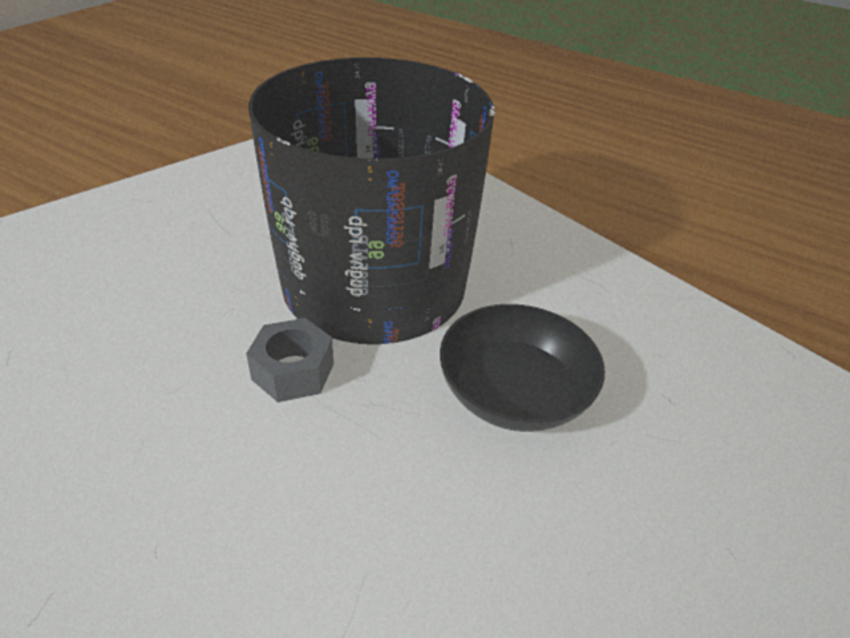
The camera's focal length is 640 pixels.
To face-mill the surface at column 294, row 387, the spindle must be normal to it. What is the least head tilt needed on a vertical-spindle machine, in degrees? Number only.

90

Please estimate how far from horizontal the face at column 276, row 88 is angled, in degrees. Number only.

90

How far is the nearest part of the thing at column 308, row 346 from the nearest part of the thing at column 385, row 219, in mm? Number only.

8

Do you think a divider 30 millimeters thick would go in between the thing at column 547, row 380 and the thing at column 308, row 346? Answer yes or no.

Yes

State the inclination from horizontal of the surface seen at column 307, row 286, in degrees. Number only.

87

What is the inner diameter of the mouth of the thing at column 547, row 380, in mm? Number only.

67

